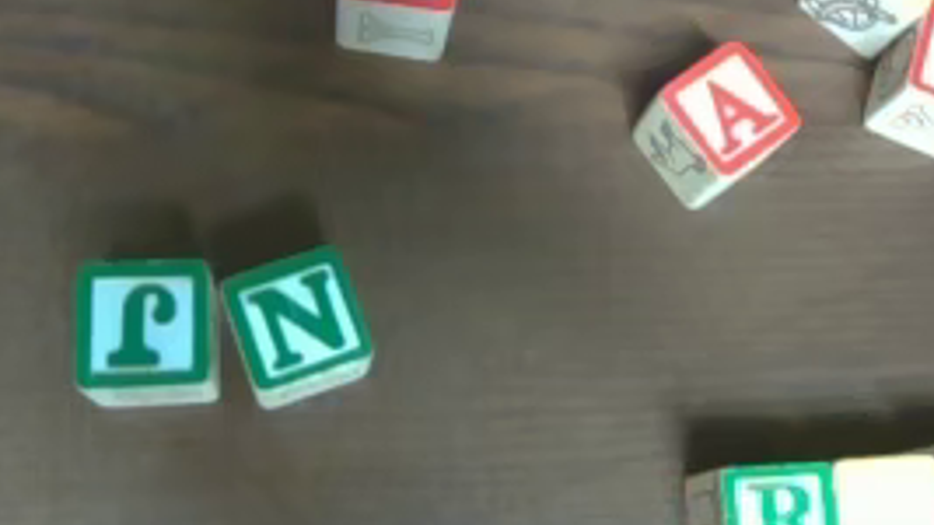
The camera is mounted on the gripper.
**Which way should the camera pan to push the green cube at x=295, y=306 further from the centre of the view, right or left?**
Right

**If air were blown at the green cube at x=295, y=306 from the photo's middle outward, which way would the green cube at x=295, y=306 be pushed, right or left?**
Left

